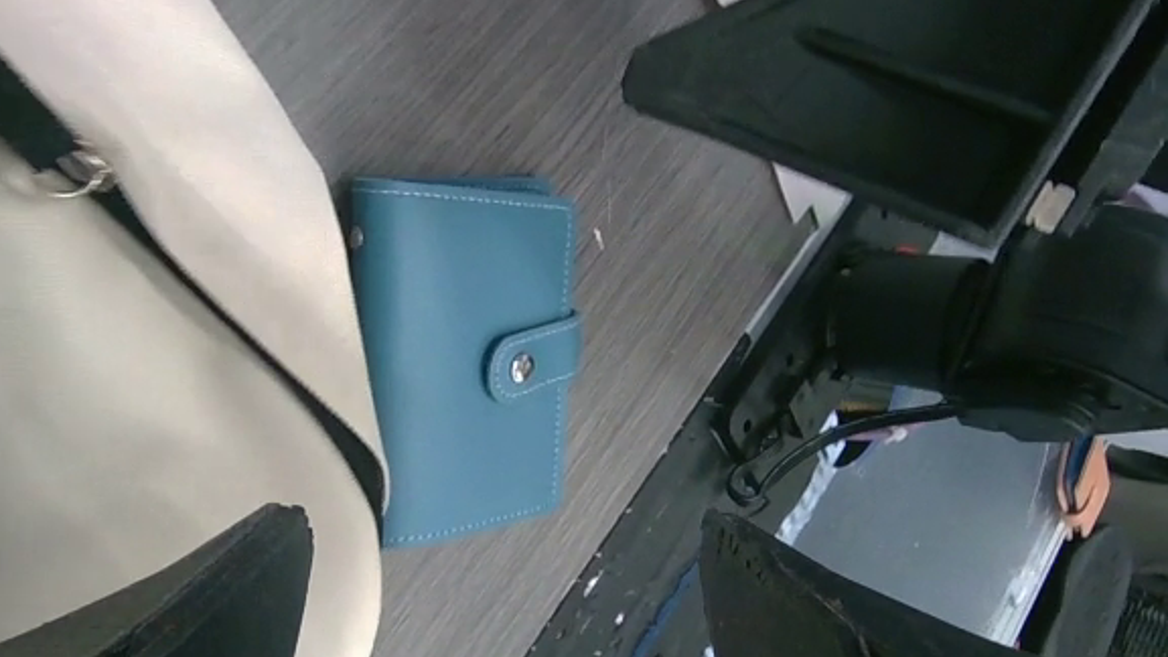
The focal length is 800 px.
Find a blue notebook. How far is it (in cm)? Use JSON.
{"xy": [463, 264], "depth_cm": 22.7}
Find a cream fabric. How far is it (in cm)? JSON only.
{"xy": [76, 426], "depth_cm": 14.7}
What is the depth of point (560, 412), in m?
0.265
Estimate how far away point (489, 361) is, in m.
0.238
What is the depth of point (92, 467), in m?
0.150
